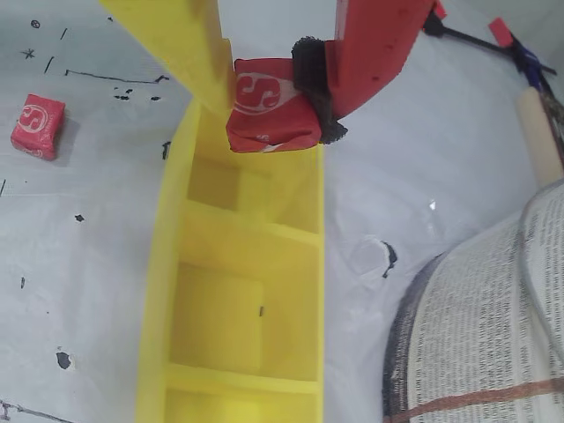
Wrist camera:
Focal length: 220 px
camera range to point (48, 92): 19.0 cm
